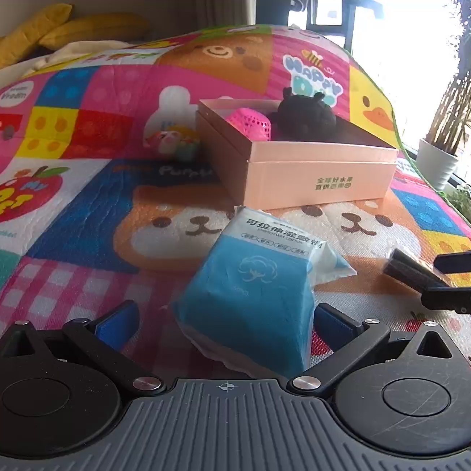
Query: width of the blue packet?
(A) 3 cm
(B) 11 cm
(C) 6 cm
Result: C
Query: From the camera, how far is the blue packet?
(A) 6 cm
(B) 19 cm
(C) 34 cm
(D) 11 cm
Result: D
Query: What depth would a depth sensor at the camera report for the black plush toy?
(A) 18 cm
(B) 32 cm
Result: B
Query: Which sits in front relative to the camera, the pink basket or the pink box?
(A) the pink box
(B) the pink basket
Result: A
